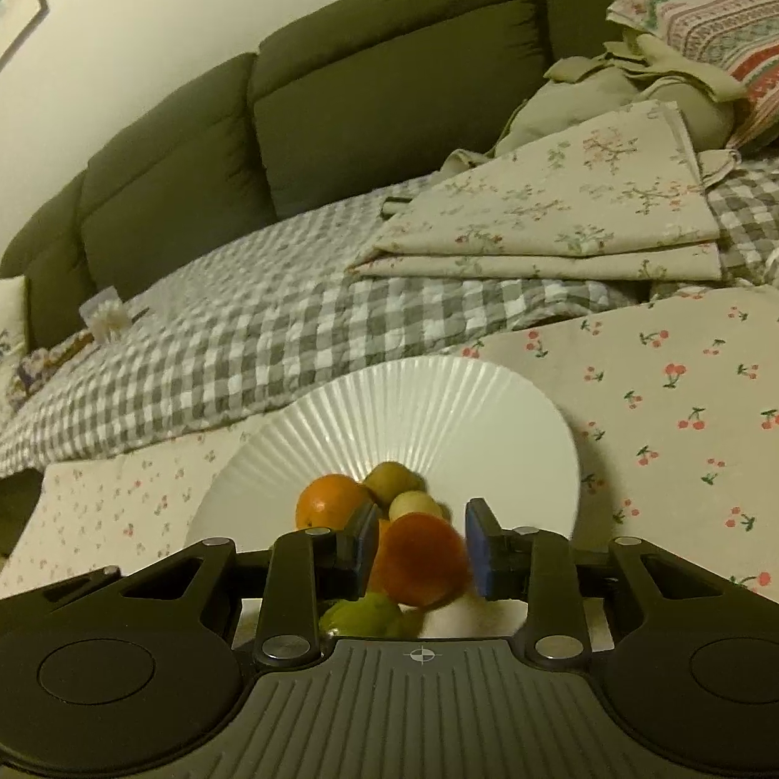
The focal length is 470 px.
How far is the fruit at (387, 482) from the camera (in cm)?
25.6
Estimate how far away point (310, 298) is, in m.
0.407
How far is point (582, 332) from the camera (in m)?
0.281
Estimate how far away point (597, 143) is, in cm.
37.9
